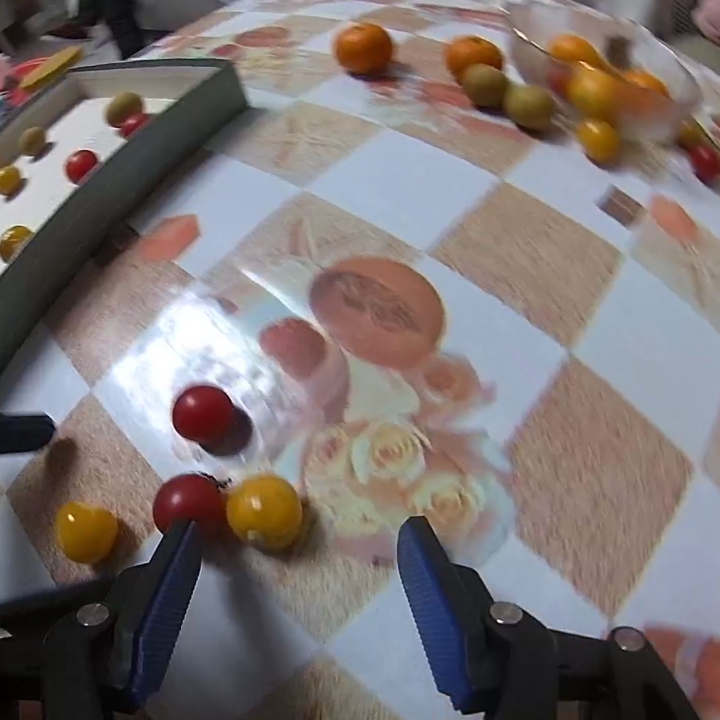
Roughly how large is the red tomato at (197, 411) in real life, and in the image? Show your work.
Real size ≈ 2.0 cm
Edges: (174, 404), (232, 423)
Size in the image = √((232 − 174)² + (423 − 404)²) = 61 px
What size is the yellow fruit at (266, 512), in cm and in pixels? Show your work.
Real size ≈ 2.2 cm
Edges: (226, 512), (303, 512)
Size in the image = 303 − 226 = 77 px
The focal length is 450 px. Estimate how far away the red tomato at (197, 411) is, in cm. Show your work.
Distance from the camera = focal length × real size ÷ size in the image = 450 × 2.0 ÷ 61 = 14.8 cm
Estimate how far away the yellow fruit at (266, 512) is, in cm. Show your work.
Distance from the camera = focal length × real size ÷ size in the image = 450 × 2.2 ÷ 77 = 12.9 cm
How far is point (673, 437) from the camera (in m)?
0.115
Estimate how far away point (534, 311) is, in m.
0.142
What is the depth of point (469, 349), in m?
0.143
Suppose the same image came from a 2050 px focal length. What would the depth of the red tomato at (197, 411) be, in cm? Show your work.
Distance from the camera = focal length × real size ÷ size in the image = 2050 × 2.0 ÷ 61 = 67.2 cm
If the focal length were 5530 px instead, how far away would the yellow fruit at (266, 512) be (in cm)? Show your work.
Distance from the camera = focal length × real size ÷ size in the image = 5530 × 2.2 ÷ 77 = 158.0 cm
